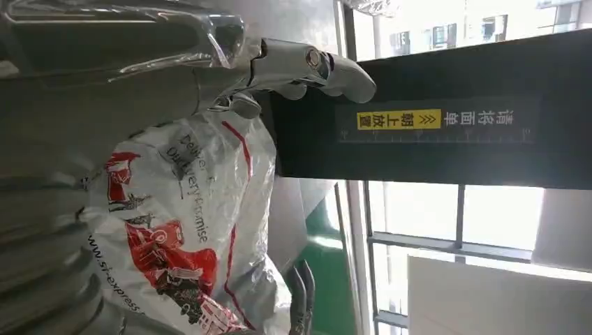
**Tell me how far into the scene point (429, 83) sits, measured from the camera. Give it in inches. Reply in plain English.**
13 inches.

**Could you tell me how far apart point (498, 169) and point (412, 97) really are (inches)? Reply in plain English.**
It comes to 5 inches.

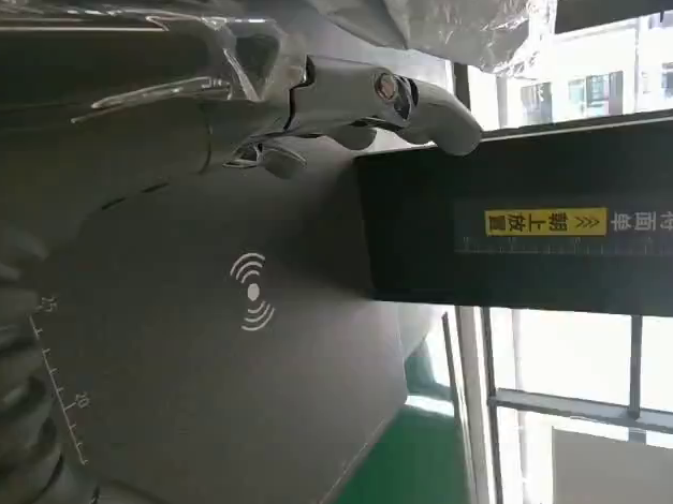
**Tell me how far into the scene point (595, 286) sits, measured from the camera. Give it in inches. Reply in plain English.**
14 inches.

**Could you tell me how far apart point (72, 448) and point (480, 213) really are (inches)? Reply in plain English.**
It comes to 13 inches.

